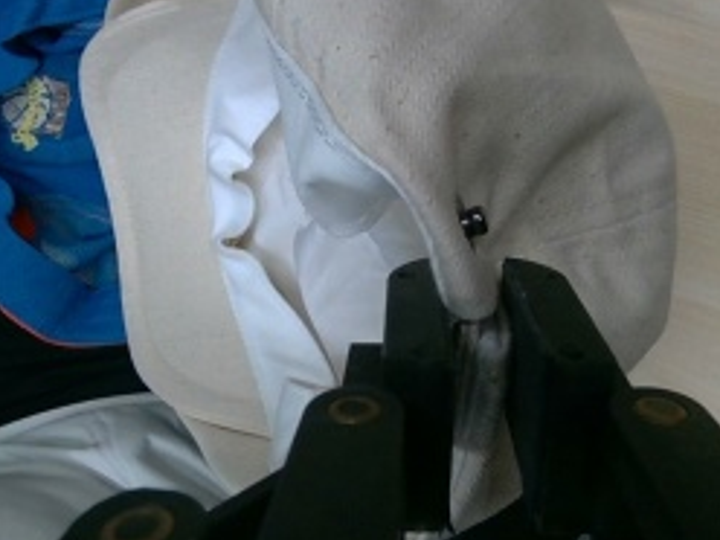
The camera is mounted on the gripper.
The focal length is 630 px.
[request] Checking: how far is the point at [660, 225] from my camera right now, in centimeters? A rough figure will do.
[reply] 15 cm.
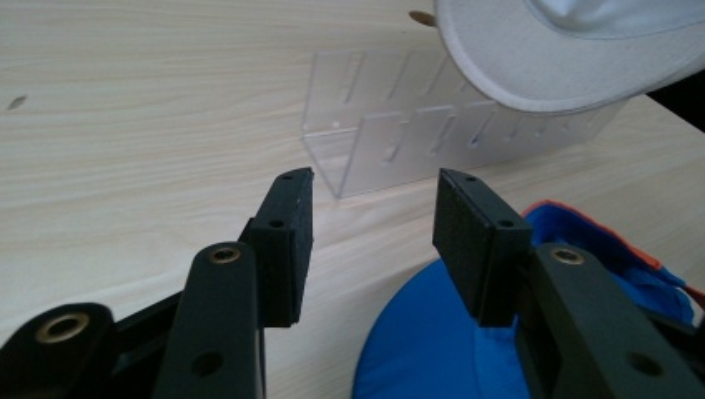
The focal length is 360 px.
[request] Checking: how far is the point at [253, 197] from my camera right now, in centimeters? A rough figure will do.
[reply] 23 cm.
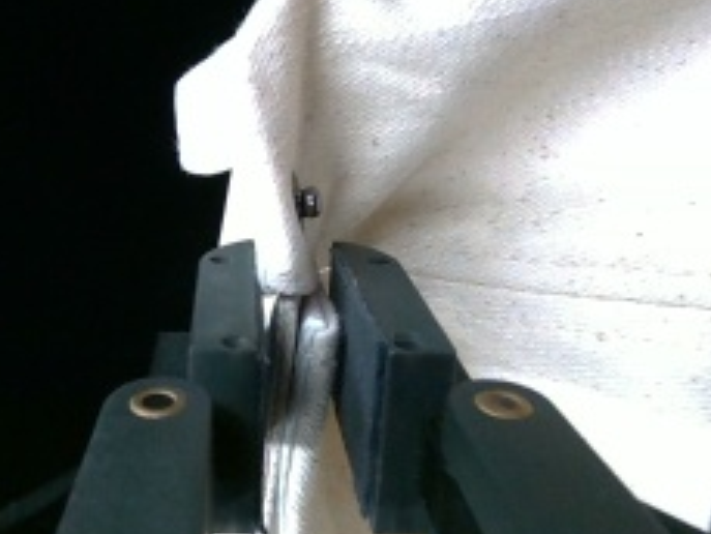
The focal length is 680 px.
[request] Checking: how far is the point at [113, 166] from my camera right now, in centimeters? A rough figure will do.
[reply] 122 cm.
